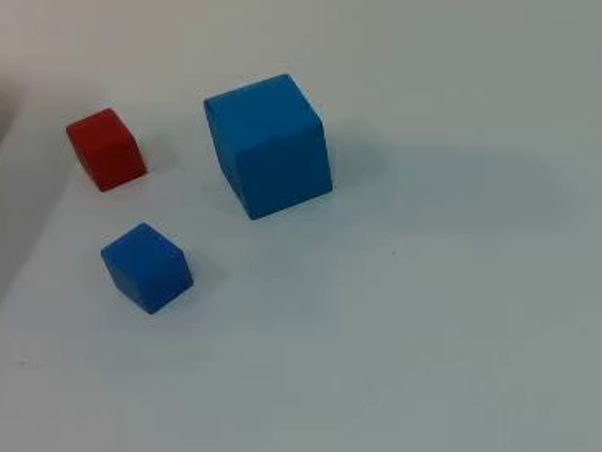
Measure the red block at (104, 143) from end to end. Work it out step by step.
Real span ≈ 3.9 cm
Endpoints: (91, 116), (122, 182)
Span in the image = √((122 - 91)² + (182 - 116)²) = 73 px
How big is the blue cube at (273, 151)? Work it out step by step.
Real span ≈ 6.6 cm
Endpoints: (251, 84), (290, 203)
Span in the image = √((290 - 251)² + (203 - 84)²) = 125 px
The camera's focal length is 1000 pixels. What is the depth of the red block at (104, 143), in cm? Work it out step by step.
Distance from the camera = focal length · real span / span in the image = 1000 · 3.9 / 73 = 53.4 cm
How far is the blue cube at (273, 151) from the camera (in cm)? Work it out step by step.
Distance from the camera = focal length · real span / span in the image = 1000 · 6.6 / 125 = 52.8 cm
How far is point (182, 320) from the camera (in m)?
0.505
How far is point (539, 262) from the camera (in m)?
0.527
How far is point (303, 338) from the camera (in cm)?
49.6
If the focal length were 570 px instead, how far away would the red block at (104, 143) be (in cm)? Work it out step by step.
Distance from the camera = focal length · real span / span in the image = 570 · 3.9 / 73 = 30.5 cm
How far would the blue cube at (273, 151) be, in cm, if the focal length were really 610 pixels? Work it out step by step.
Distance from the camera = focal length · real span / span in the image = 610 · 6.6 / 125 = 32.2 cm
